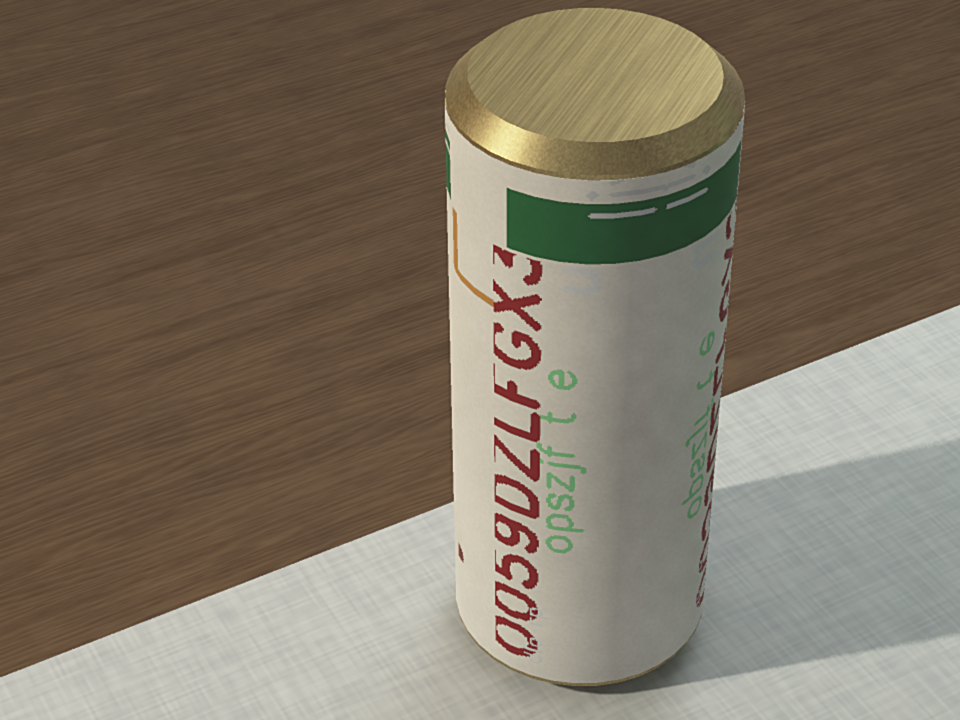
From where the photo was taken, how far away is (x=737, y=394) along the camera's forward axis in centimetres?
50.6

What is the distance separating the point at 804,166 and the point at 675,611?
1.82m

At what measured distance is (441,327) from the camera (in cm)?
199.4

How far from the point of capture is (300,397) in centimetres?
191.6

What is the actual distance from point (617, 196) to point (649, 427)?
5.4 cm

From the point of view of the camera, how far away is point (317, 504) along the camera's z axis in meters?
1.80

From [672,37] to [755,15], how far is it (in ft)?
6.96

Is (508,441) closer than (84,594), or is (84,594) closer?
(508,441)

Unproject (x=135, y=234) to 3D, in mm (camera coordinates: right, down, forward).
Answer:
(-349, -127, 2117)

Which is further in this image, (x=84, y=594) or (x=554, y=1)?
(x=554, y=1)

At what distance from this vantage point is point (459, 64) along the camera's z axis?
1.226ft

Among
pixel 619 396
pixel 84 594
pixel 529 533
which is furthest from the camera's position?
pixel 84 594

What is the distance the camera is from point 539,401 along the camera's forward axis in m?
0.38

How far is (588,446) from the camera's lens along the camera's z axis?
387 mm

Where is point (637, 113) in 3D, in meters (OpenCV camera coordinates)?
(0.027, -0.042, 0.356)

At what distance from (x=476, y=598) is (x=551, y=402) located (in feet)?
0.21

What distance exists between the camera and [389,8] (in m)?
2.47
